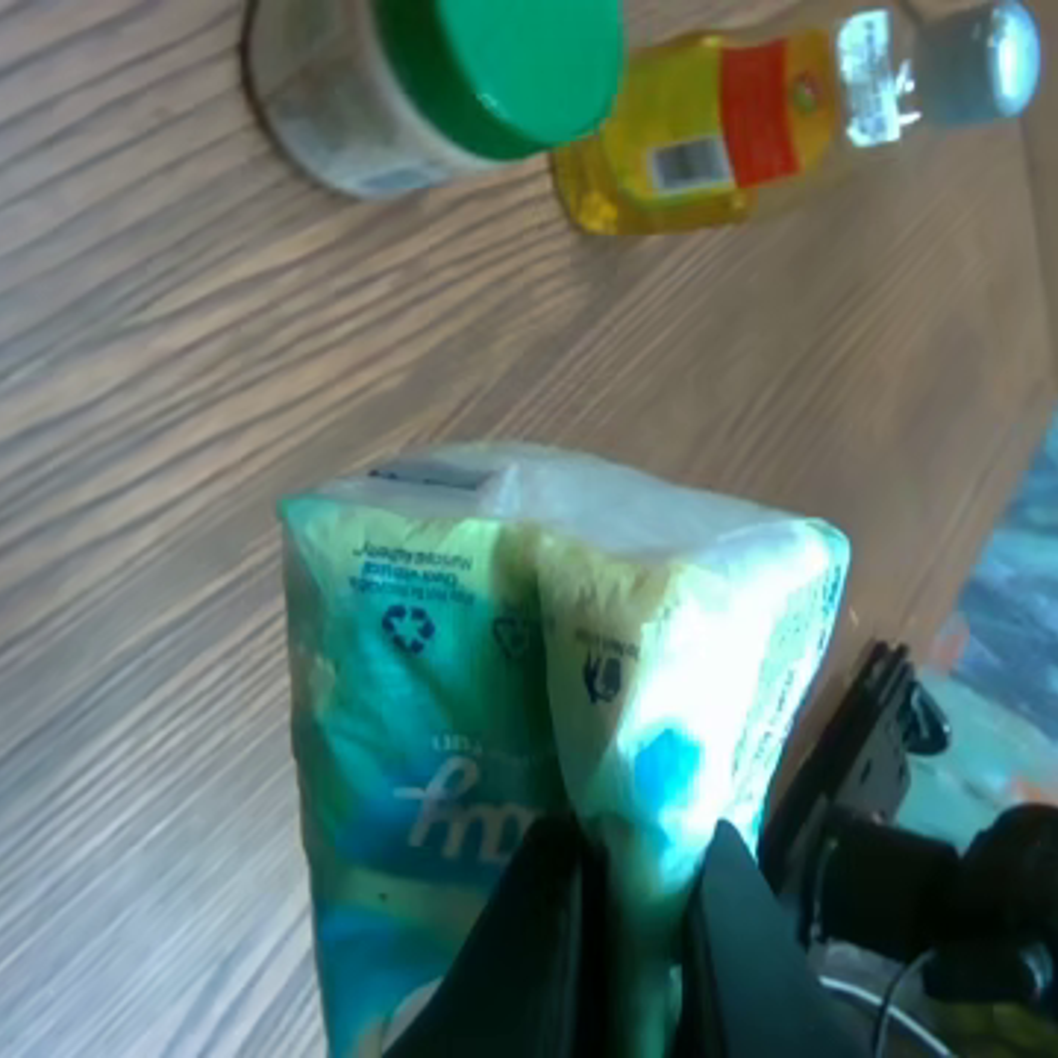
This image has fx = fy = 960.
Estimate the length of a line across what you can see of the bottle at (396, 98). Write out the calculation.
Actual size ≈ 9.9 cm
Edge pixels: (254, 98), (612, 98)
Size in the image = 612 − 254 = 358 px
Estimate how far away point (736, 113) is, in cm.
30.4
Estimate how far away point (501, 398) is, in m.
0.34
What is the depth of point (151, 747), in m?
0.26
